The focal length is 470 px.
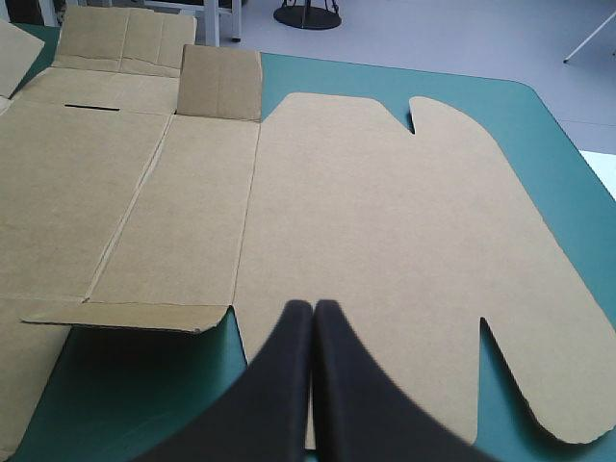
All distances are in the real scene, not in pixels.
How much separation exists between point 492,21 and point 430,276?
139.09 inches

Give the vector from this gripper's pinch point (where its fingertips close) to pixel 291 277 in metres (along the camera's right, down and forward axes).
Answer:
(-0.013, 0.018, 0.223)

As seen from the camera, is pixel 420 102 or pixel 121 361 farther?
pixel 420 102

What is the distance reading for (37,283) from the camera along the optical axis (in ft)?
1.048

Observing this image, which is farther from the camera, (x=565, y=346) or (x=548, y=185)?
(x=548, y=185)

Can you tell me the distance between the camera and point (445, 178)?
1.545 feet

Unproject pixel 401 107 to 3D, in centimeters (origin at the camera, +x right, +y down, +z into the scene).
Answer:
(11.8, -12.6, 59.1)

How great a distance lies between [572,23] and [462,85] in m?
3.594

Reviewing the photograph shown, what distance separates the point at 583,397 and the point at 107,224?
0.346 m

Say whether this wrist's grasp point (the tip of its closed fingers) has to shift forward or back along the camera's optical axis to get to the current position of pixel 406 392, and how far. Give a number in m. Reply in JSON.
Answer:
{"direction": "forward", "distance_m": 0.165}

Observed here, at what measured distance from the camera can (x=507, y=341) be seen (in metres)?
0.328

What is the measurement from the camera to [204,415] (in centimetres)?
7.1

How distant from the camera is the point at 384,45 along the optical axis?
283.9 cm

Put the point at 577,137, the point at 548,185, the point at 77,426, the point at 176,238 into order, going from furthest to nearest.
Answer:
the point at 577,137 → the point at 548,185 → the point at 176,238 → the point at 77,426

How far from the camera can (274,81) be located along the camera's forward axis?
608mm

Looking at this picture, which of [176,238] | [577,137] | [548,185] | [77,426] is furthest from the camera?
[577,137]

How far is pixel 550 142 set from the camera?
22.18 inches

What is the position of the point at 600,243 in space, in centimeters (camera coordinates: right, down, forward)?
(26.0, 3.1, 42.7)

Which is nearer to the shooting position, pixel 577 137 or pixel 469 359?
pixel 469 359

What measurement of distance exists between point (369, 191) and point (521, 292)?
15.5 cm

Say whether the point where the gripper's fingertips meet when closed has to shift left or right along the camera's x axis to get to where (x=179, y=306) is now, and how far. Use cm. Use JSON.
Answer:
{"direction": "left", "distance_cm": 8.4}

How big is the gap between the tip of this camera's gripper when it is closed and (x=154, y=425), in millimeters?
183

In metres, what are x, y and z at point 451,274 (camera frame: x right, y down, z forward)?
(0.112, 0.051, 0.369)

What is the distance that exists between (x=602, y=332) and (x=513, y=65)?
9.181ft

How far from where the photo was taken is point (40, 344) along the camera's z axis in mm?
287

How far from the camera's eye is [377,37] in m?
2.937

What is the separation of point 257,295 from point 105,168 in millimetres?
192
